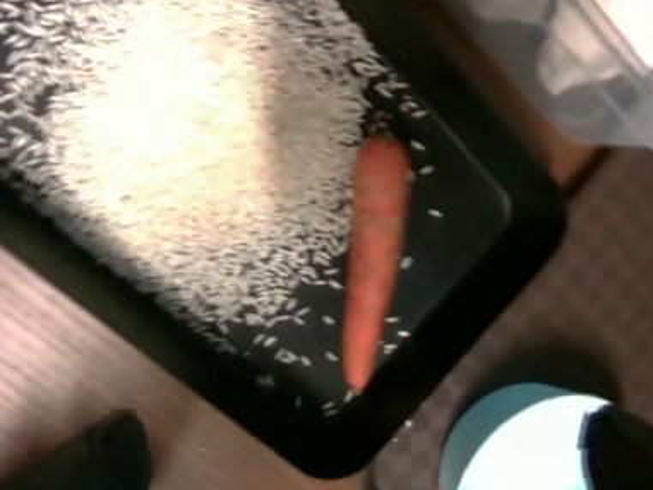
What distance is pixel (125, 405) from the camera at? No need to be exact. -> 28 cm.
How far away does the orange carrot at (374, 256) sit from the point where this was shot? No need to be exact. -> 27 cm.
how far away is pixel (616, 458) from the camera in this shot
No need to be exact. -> 8 cm.
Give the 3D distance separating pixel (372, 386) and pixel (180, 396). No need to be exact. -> 10 cm.
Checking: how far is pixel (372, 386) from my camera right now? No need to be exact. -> 30 cm.
